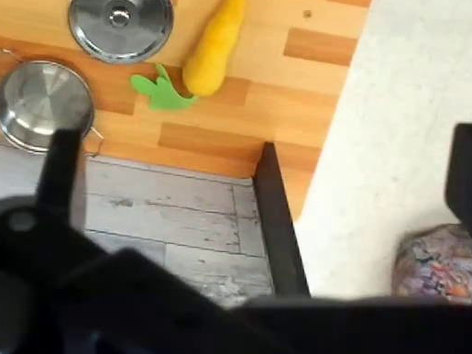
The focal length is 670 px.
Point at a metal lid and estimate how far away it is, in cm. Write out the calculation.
Location: (121, 4)
Edge pixels: (68, 14), (172, 14)
Size in pixels = 172 - 68 = 104 px
Real size ≈ 9.7 cm
Distance = focal length · real size / size in pixels = 670 · 9.7 / 104 = 62.5 cm
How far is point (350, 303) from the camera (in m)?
0.10
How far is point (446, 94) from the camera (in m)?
1.27
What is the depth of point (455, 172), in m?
0.16
